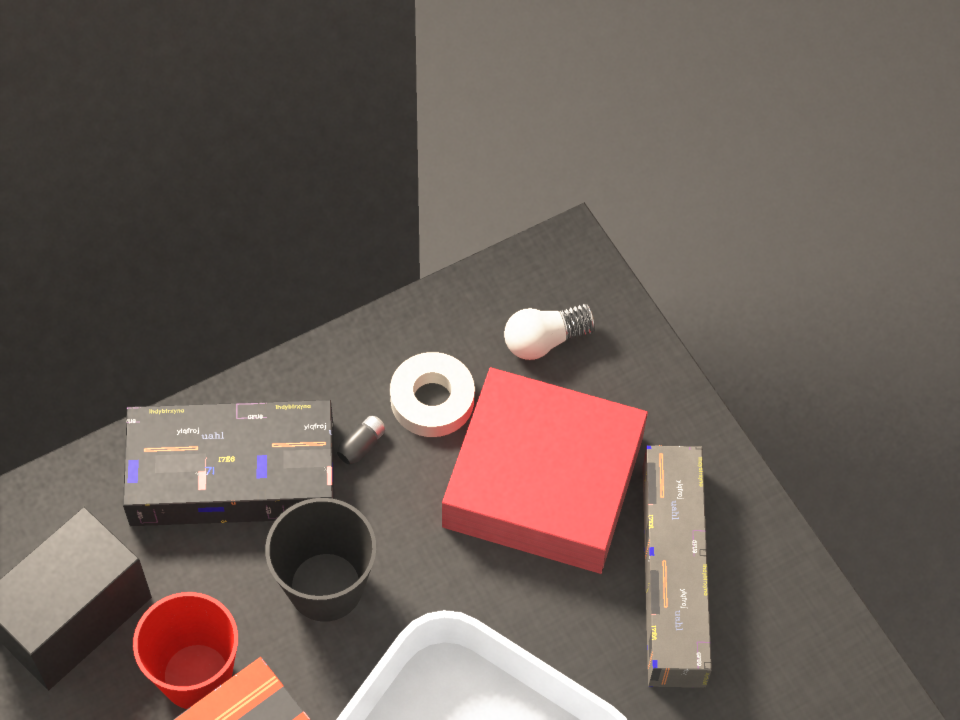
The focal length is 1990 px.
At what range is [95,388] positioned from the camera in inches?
88.75

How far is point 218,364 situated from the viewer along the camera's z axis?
235.4 centimetres

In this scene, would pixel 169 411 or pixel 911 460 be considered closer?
pixel 169 411

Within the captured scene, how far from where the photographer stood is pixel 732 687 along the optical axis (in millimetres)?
1538

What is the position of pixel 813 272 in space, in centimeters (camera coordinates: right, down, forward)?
(44.2, -11.6, 263.0)

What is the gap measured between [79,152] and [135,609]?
0.532 metres

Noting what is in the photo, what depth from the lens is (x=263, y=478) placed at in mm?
1574

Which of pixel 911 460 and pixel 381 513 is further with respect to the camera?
pixel 911 460

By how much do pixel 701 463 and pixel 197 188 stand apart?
0.702 m

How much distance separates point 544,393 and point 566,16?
4.368ft

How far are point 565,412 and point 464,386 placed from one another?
0.094 metres

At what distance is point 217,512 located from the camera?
1.580 m

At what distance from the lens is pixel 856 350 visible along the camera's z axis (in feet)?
8.443

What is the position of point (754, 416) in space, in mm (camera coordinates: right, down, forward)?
(349, 72, 2524)

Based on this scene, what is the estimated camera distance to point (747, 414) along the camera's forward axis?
252.5 cm

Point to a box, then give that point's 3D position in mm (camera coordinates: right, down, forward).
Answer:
(226, 461), at (-202, 81, 1580)

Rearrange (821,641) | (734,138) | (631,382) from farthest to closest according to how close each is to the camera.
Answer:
1. (734,138)
2. (631,382)
3. (821,641)

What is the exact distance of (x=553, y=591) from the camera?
1575 millimetres
